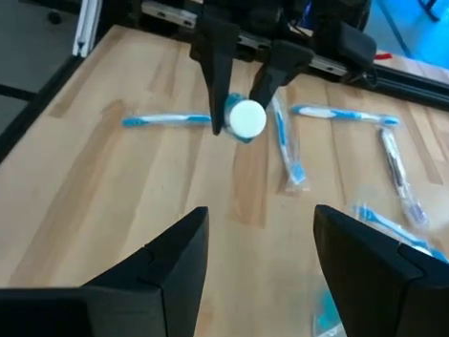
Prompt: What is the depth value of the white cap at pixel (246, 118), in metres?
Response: 0.185 metres

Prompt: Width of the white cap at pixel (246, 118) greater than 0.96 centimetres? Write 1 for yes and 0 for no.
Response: 1

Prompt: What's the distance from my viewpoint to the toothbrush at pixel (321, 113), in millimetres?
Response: 475 millimetres

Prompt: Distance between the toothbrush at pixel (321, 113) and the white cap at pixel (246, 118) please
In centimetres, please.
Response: 31.9 centimetres

